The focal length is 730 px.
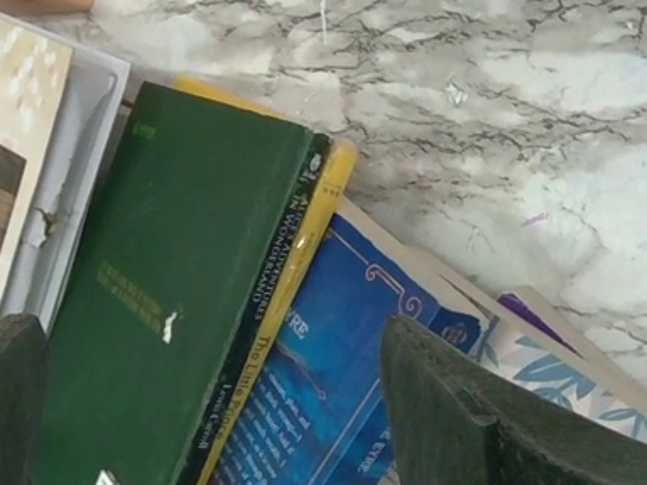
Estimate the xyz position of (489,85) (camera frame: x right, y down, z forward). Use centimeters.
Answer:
(7.1, -6.8, 32.9)

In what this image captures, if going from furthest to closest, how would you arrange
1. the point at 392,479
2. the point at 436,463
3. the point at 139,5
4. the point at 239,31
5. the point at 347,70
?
the point at 139,5 > the point at 239,31 > the point at 347,70 > the point at 392,479 > the point at 436,463

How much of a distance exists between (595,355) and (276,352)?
12.4 cm

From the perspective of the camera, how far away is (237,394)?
0.982 feet

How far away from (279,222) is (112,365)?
0.120 m

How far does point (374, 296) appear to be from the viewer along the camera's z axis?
273 millimetres

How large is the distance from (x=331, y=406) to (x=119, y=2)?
28.6cm

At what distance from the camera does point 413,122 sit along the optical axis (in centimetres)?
34.4

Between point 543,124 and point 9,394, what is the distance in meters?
0.258

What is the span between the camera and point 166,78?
16.18 inches

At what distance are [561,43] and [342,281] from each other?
137 mm

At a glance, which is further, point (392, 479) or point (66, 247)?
point (66, 247)

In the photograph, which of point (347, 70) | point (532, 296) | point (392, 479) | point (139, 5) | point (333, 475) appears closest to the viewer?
point (333, 475)

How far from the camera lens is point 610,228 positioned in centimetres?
30.7

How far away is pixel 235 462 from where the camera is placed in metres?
0.304

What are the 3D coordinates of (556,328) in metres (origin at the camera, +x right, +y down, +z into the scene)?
(0.089, 0.033, 0.295)

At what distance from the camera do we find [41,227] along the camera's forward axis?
35.5cm

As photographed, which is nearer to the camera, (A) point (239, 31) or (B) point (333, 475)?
(B) point (333, 475)

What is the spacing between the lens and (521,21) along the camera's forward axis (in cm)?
32.3

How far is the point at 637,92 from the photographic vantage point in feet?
0.994

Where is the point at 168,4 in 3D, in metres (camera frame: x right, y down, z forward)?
(-0.090, -0.137, 0.412)

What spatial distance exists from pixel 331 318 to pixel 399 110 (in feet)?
0.375

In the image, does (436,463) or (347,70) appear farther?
(347,70)
